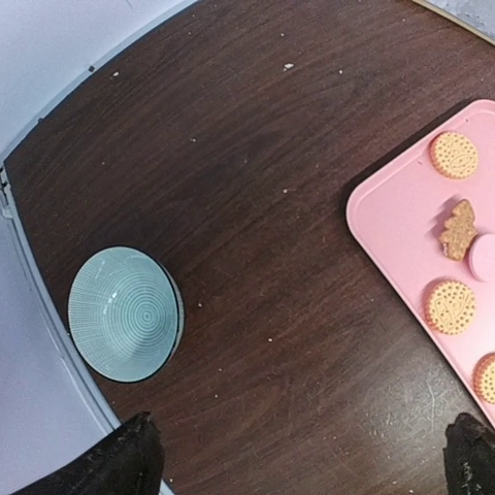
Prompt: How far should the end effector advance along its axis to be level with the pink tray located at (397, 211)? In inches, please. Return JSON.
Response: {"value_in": 9.1}

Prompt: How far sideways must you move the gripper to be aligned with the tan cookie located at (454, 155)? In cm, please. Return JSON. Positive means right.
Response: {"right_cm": 14.1}

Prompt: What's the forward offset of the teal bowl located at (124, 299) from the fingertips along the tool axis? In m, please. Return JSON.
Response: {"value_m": 0.178}

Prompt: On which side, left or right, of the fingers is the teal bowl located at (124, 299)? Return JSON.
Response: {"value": "left"}

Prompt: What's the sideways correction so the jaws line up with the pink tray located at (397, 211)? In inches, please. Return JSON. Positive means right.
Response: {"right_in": 3.3}

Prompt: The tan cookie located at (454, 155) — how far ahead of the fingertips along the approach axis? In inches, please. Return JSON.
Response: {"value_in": 9.7}

